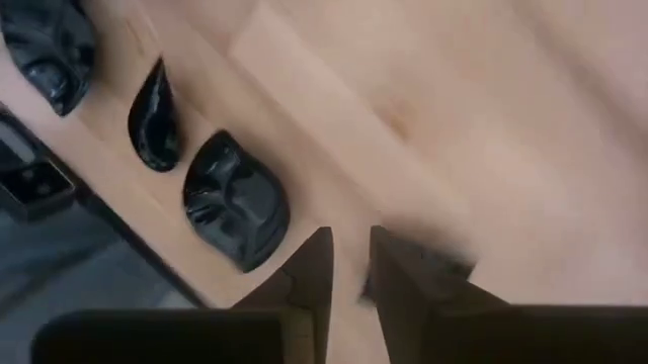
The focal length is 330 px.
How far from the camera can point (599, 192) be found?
18.3cm

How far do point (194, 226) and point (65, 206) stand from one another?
0.478 ft

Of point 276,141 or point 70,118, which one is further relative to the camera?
point 70,118

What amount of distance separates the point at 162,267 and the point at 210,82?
192 mm

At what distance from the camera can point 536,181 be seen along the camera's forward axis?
0.19 metres

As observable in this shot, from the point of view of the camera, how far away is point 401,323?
7.5cm

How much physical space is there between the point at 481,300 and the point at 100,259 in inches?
15.29

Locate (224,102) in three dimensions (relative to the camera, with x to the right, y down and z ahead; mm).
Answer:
(-71, -59, 236)

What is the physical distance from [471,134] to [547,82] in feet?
0.15

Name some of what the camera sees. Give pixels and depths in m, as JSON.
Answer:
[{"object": "teardrop plate", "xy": [155, 116], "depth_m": 0.238}, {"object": "leaf plate", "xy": [235, 200], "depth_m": 0.229}]

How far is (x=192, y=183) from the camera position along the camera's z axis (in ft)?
0.78

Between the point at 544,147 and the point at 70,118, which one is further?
the point at 70,118

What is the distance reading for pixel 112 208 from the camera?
1.027ft

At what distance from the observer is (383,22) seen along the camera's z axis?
0.19 metres

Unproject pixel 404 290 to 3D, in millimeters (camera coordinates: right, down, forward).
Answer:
(18, 24, 73)

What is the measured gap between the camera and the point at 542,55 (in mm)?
169

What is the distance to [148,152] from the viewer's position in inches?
10.16

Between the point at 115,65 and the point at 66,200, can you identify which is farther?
the point at 66,200
